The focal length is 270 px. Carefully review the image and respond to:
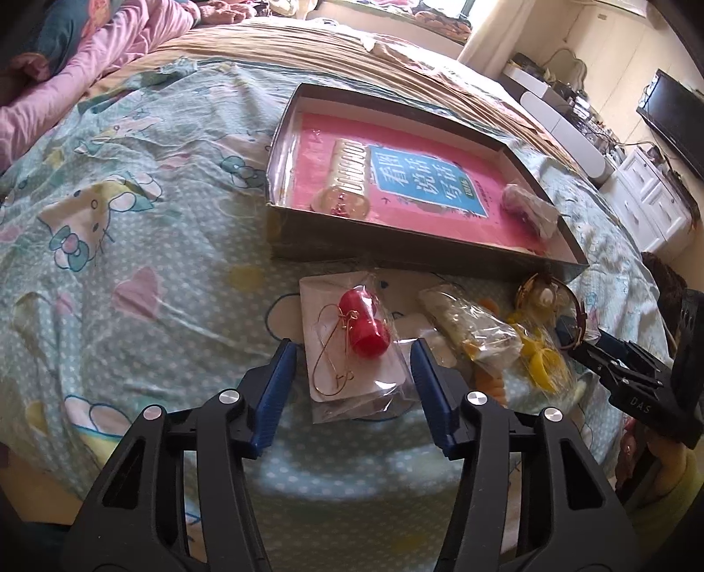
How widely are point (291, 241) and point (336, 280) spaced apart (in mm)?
32

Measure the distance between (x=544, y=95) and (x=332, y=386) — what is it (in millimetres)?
2464

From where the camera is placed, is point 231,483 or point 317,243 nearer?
point 231,483

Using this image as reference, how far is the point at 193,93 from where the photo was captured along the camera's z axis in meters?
0.264

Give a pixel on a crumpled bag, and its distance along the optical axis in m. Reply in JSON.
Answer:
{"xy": [529, 207], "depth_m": 0.240}

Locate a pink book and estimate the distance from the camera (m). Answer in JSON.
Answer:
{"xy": [421, 188], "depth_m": 0.234}

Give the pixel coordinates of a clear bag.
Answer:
(356, 351)

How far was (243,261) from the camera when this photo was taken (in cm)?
14.6

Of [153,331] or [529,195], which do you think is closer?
[153,331]

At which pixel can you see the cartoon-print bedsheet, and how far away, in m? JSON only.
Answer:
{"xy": [132, 245], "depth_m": 0.126}

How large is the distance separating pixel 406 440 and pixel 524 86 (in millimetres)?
2723

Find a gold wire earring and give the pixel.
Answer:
(332, 351)

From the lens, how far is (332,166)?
155 millimetres

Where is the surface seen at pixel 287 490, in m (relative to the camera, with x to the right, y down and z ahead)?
(-0.027, 0.086, 0.085)

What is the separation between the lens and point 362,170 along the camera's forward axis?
15.9 centimetres

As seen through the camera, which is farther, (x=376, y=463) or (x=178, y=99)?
(x=178, y=99)

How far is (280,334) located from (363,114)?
277mm

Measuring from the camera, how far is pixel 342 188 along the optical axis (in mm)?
140

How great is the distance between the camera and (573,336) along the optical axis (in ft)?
0.532

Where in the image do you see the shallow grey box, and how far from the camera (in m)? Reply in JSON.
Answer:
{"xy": [396, 245], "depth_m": 0.151}

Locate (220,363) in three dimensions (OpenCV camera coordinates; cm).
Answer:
(-6.2, 3.9, 11.3)

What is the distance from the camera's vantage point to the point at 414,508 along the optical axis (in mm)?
93

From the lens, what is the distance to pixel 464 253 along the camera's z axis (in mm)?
161
